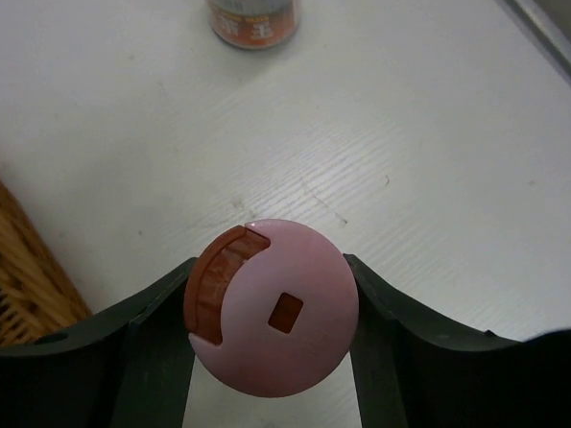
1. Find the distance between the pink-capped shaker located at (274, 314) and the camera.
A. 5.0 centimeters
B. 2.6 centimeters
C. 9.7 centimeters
C
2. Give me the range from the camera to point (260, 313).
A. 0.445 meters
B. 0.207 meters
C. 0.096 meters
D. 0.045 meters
C
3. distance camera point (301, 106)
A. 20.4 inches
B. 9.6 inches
B
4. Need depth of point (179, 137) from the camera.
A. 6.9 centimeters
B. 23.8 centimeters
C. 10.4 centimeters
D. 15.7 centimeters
B
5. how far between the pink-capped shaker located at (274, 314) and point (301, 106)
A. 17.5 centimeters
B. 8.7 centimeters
A
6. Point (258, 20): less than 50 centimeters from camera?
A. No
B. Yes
B
